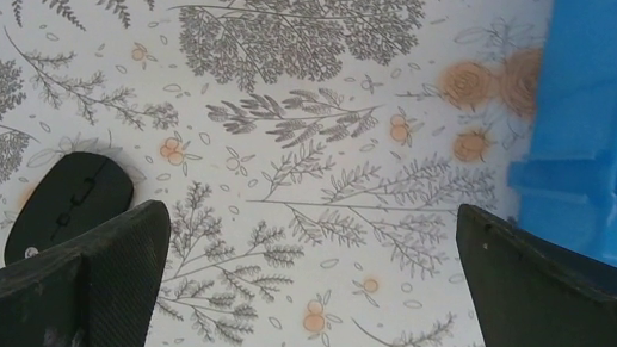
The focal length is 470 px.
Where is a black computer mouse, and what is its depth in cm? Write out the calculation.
Pixel: (85, 191)
Edge pixels: (12, 228), (121, 169)
Apparent size = sqrt((121 - 12)**2 + (228 - 169)**2) = 124 px
True size ~ 7.2 cm
Depth = focal length * true size / apparent size = 470 * 7.2 / 124 = 27.3 cm
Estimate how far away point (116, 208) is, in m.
0.286
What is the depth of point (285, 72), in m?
0.300
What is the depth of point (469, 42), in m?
0.296
